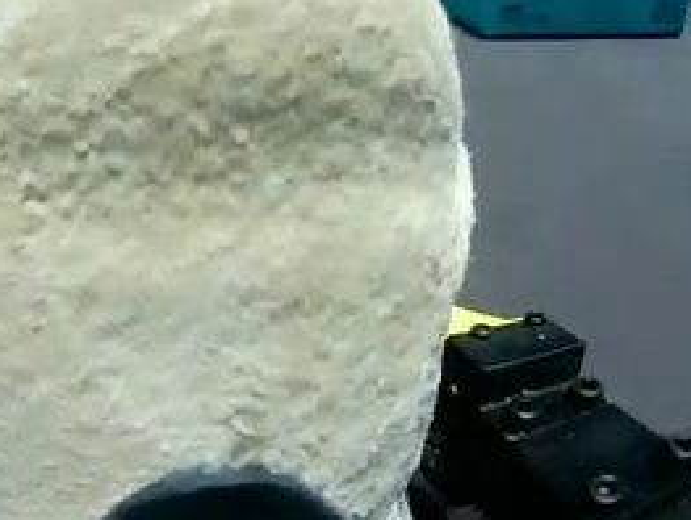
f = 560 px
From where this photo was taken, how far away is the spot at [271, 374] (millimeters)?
Around 58 mm
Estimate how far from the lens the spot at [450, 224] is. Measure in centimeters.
Around 6.6 cm
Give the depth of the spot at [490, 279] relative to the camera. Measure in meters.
Around 0.193 m
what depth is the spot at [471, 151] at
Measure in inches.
Around 10.7 in
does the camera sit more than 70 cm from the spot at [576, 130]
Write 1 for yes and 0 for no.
0
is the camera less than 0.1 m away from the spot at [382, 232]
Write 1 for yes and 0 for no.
1
